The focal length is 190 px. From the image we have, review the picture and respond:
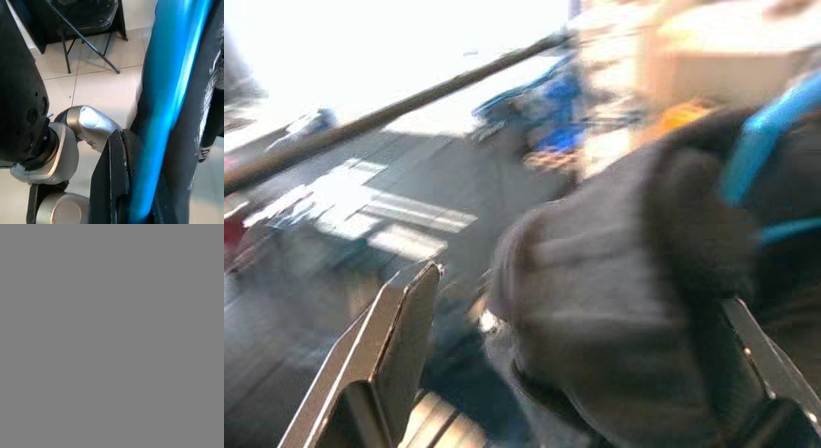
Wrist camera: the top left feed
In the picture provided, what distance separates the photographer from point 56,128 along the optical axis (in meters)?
0.38

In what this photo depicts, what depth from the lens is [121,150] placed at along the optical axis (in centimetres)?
7.3

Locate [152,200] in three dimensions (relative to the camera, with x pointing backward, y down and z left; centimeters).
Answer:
(-6.4, 3.0, -1.4)

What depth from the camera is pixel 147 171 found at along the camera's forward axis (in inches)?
2.55

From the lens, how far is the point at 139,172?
0.212 feet

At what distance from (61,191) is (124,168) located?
1.197ft

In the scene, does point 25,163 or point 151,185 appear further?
point 25,163

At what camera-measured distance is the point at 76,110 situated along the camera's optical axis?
463 mm

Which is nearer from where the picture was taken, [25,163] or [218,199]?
[25,163]

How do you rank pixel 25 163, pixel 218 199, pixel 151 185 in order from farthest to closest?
pixel 218 199
pixel 25 163
pixel 151 185

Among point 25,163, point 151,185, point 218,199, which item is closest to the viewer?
point 151,185

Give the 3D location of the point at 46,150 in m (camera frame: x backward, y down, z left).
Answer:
(-0.332, 0.069, 0.118)

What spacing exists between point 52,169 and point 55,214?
0.260 feet

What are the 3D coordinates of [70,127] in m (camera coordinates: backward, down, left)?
(-0.451, 0.038, 0.101)

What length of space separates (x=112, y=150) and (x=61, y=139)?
1.024 ft

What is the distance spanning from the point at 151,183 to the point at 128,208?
1.1 cm

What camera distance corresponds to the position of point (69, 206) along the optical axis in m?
0.34

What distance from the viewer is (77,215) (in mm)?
331

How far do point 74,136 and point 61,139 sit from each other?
59mm

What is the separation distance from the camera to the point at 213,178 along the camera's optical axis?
33.91 inches

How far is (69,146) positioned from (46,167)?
0.06 meters

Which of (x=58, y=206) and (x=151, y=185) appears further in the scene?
(x=58, y=206)

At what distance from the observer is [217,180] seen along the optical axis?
0.86 m
